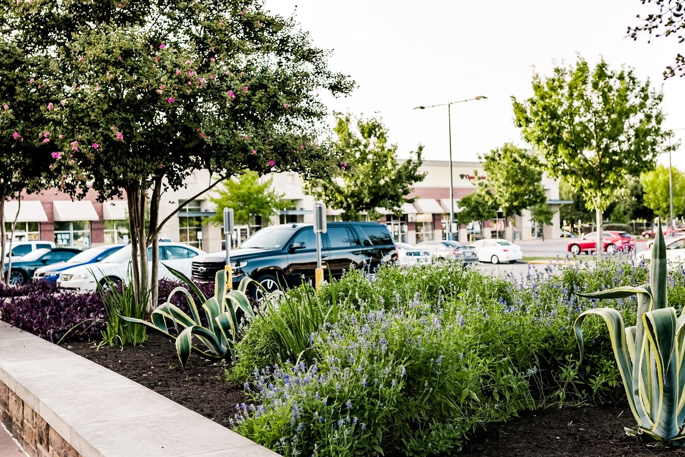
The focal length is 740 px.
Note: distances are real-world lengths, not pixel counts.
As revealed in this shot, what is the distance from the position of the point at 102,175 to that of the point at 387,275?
13.8 ft

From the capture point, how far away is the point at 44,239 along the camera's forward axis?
4659 cm

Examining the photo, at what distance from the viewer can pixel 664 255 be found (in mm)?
4008

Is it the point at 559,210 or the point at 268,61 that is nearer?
the point at 268,61

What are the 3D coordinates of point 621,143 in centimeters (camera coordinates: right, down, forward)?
(950, -288, 2535)

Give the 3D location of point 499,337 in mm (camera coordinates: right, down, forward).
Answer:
(1053, 735, 5006)

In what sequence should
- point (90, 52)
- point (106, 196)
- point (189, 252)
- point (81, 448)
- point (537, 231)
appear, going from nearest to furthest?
1. point (81, 448)
2. point (90, 52)
3. point (106, 196)
4. point (189, 252)
5. point (537, 231)

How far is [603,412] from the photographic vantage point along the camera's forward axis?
4.78 metres

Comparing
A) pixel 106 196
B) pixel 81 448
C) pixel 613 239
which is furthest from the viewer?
pixel 613 239

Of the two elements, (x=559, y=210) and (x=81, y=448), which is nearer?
(x=81, y=448)

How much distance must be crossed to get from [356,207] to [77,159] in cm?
2724

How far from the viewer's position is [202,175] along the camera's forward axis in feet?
164

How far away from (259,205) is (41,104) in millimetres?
36421

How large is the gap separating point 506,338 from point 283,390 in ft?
5.67

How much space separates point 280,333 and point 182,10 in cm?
629

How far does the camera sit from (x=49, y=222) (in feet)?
154

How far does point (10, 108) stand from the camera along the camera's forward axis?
953 centimetres

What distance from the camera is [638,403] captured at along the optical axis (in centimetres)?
410

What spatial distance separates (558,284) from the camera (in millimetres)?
6583

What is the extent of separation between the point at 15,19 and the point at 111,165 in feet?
10.2

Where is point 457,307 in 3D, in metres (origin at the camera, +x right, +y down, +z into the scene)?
(0.86, 0.59, 5.58)

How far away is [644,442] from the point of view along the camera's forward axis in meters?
4.07
